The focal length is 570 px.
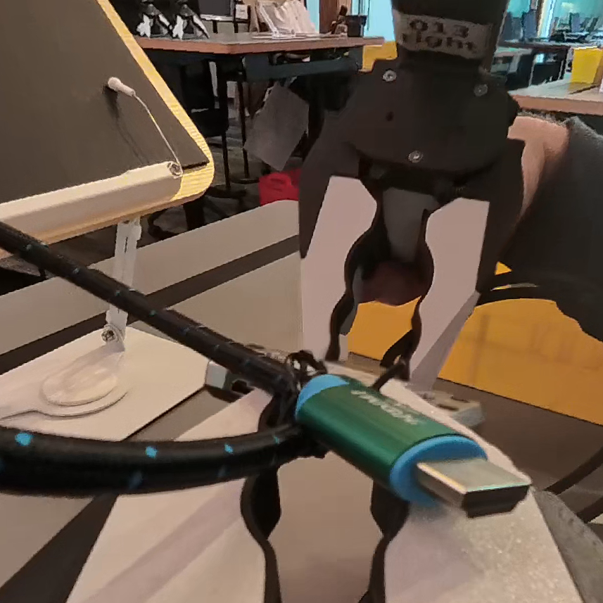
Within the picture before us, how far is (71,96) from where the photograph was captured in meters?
0.482

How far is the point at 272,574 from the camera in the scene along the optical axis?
72mm

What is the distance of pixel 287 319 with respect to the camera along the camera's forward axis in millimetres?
650

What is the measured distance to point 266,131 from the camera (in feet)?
13.193

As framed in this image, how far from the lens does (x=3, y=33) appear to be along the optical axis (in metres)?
0.475

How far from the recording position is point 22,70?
1.532 feet

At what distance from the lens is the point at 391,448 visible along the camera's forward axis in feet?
0.277

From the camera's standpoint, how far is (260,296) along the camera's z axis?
2.337 feet

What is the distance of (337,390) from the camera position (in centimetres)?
10.2
